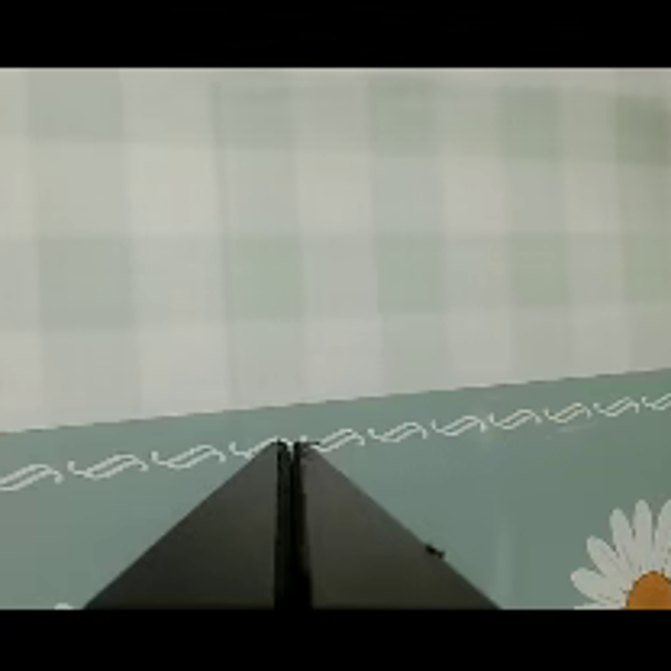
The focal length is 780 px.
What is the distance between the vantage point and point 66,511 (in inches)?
12.20

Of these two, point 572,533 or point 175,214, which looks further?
point 572,533

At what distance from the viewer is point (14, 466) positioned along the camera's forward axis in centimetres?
30.3

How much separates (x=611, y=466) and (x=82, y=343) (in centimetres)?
29.2

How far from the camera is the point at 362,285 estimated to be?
37.4cm

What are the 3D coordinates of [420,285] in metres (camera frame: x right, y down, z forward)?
(0.042, -0.025, 0.388)

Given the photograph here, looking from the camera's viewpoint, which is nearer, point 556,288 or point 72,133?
point 72,133

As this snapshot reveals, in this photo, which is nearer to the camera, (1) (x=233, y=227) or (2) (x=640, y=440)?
(1) (x=233, y=227)

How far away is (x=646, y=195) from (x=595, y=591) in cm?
22.5

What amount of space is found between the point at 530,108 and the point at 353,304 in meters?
0.15

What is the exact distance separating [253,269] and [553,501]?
20.5 cm

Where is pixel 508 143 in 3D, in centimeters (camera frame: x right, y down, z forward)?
(9.1, -10.1, 41.4)

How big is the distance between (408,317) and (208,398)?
10.8 centimetres

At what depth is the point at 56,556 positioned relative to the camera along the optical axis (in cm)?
30.7

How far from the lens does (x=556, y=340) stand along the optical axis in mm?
422

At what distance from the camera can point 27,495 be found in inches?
11.97

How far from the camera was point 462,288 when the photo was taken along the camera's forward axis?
0.40m

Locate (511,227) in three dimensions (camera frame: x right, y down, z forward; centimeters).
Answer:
(9.2, -5.7, 41.3)

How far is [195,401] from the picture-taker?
33.5 centimetres

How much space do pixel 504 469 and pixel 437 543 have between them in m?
0.05

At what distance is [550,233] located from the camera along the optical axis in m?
0.42
